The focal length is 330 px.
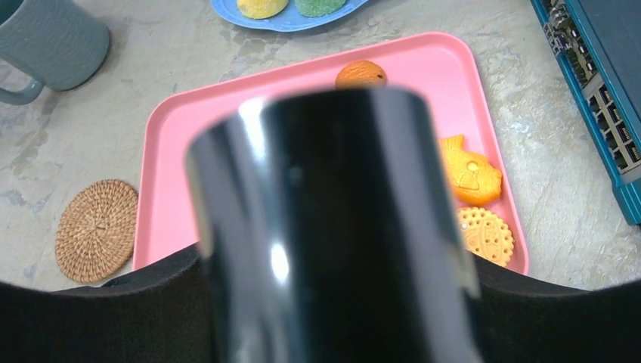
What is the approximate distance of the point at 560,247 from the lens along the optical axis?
0.715ft

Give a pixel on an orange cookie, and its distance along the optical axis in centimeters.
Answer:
[360,74], 28.4 centimeters

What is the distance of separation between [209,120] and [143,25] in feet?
0.59

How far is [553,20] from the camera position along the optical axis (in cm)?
24.0

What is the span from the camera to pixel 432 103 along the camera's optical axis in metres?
0.27

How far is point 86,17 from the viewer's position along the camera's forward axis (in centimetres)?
36.7

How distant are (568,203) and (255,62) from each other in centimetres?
29.4

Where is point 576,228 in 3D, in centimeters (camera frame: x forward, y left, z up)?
(21.9, -16.8, -2.8)

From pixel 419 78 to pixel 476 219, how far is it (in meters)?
0.13

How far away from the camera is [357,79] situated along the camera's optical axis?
0.28 m

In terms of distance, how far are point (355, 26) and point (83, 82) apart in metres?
0.32

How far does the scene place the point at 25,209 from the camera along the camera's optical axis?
34.9 cm

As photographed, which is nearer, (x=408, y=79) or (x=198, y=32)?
(x=408, y=79)

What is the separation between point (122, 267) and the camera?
0.29 m

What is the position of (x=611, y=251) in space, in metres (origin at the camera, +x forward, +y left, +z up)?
(0.210, -0.185, -0.042)

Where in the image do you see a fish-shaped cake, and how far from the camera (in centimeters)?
(470, 178), 22.6 centimeters

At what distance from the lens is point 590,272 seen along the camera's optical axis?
21.0cm

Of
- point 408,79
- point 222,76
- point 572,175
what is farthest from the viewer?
point 222,76

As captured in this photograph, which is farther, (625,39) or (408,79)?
(408,79)

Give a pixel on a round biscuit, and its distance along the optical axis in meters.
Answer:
(486, 234), 0.218 meters
